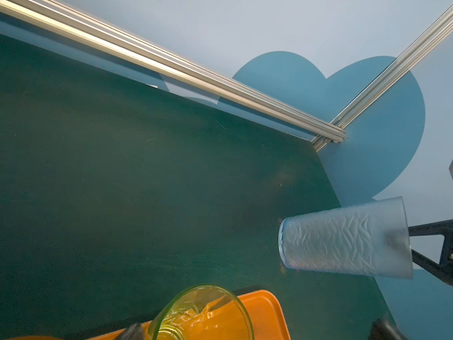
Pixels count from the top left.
How far to the side of the end effector does the orange tray at (262, 305) lie? Give it in inches. Positive means right. -> +0.5
Report the distance the orange tray at (262, 305) lies ahead of the fingertips along the gripper's heading. Give it in inches. -> 7.9
